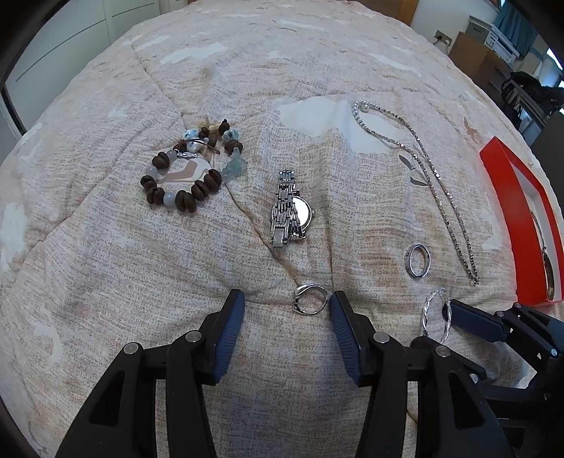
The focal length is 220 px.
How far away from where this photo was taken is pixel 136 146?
0.116m

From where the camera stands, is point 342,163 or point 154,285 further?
point 342,163

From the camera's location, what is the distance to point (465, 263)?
11.3 cm

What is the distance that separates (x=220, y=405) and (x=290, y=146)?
0.154 m

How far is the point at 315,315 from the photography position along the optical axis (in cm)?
9.9

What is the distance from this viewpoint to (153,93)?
0.151m

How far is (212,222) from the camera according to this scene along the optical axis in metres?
0.105

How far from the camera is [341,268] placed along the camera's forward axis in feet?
0.340

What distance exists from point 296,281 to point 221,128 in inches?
4.29

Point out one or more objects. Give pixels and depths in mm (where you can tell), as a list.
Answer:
- plain band ring (409, 260)
- small silver ring (300, 294)
- silver chain necklace (359, 110)
- silver watch (290, 211): 113 mm

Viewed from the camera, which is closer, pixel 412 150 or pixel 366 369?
pixel 366 369

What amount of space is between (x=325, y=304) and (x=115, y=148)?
178 millimetres

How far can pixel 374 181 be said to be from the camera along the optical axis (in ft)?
0.411

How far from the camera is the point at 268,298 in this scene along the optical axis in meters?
0.099

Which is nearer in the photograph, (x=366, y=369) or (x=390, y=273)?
(x=366, y=369)

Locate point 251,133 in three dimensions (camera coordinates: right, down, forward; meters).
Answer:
(-0.024, -0.071, 0.132)

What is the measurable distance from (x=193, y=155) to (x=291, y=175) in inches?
2.47

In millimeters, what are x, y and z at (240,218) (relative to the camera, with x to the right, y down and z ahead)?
(-24, -11, 108)
